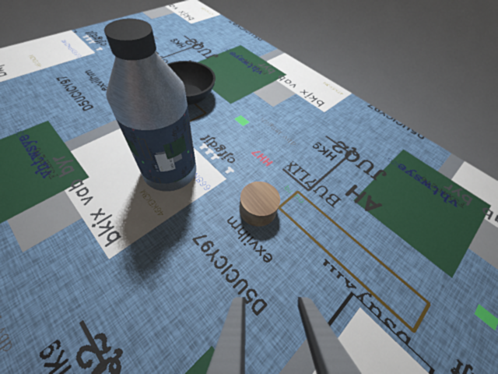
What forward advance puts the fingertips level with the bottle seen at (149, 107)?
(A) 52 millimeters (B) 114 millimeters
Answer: B
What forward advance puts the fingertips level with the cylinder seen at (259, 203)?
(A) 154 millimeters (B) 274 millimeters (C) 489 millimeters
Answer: A
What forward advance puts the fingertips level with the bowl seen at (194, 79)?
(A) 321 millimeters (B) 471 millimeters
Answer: A
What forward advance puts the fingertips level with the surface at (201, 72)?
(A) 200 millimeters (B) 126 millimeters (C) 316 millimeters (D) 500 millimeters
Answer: C
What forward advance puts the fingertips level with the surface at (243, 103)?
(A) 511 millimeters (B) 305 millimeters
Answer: B
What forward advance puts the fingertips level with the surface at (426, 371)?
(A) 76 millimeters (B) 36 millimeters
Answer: A
